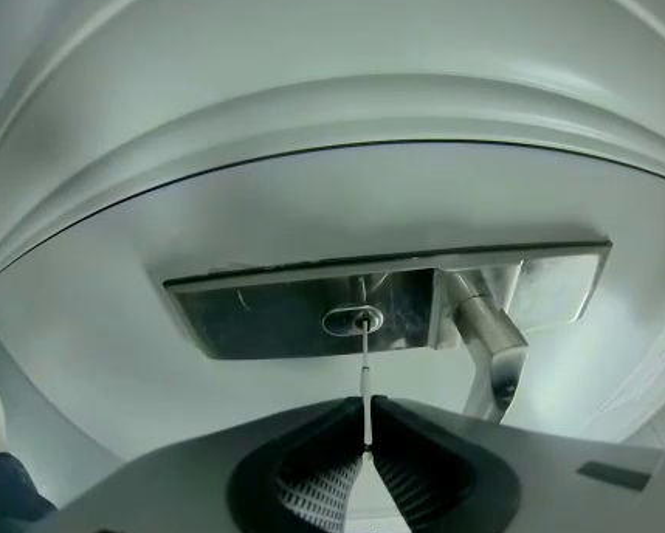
**Question:** How far is the lever handle at [487, 343] from where the picture was taken?
**Answer:** As far as I can tell, the lever handle at [487, 343] is 9.2 cm from the camera.

**Question:** Compute the depth of the surface at [334, 137] in camera coordinates.
**Answer:** The surface at [334, 137] sits 10.3 cm from the camera.

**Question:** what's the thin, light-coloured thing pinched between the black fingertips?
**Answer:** a key

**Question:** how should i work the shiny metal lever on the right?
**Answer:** grip the lever and press it down gently, without forcing it if it feels locked.

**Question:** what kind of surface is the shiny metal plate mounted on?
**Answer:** it's mounted on a smooth white door with a moulded, curved-looking trim.

**Question:** Would the surface at [430, 363] be farther from the viewpoint than the round keyhole at [354, 319]? Reply YES or NO.
**Answer:** YES

